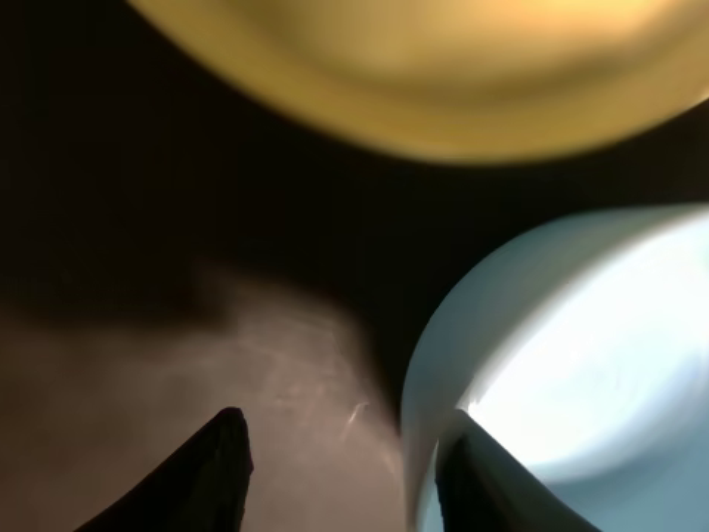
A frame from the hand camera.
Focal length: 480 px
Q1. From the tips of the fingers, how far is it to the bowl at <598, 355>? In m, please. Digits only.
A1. 0.076

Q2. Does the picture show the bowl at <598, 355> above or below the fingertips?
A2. above

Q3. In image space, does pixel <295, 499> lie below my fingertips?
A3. yes

